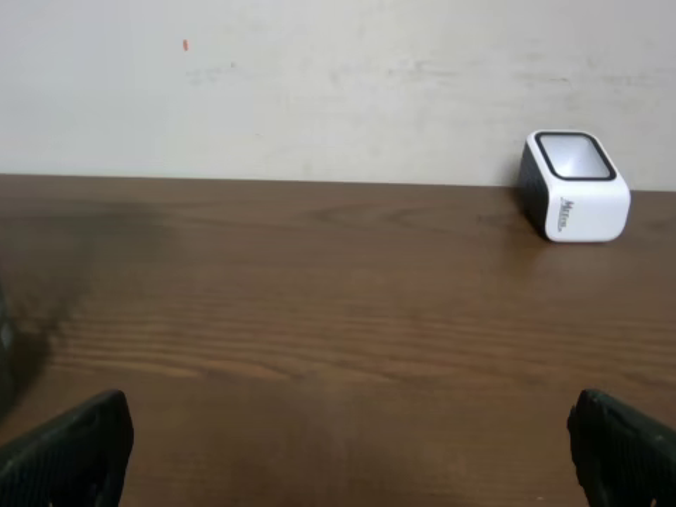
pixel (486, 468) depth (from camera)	26.7 cm.
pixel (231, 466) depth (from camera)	26.7 cm.
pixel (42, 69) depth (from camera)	56.4 cm.
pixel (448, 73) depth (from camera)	54.0 cm.
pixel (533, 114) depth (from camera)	56.2 cm.
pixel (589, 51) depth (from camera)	52.3 cm.
